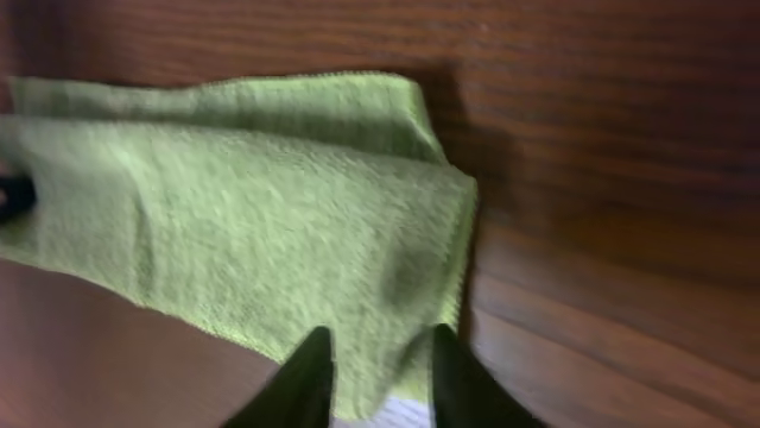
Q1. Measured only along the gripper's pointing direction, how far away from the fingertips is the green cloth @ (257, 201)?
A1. 65 millimetres

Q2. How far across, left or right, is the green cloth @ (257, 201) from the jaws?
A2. left 46 millimetres

